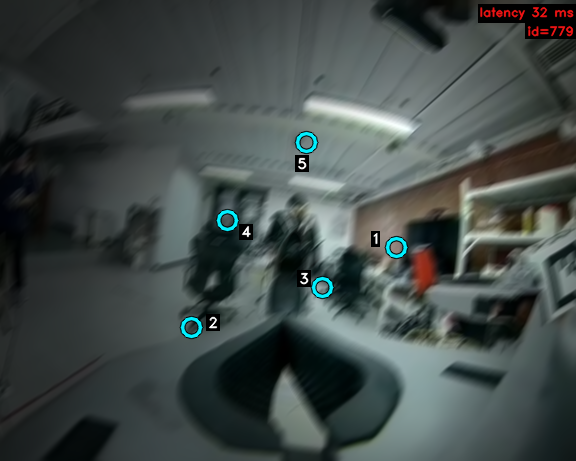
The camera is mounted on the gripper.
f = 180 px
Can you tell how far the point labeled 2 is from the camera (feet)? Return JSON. {"estimate_ft": 5.3}
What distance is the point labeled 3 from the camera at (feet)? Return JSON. {"estimate_ft": 13.7}
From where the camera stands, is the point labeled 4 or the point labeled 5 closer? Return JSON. {"estimate": "point labeled 5"}
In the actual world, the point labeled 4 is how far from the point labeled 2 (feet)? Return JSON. {"estimate_ft": 11.2}
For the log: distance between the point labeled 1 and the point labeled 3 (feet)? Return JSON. {"estimate_ft": 6.2}
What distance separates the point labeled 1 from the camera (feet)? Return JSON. {"estimate_ft": 11.0}
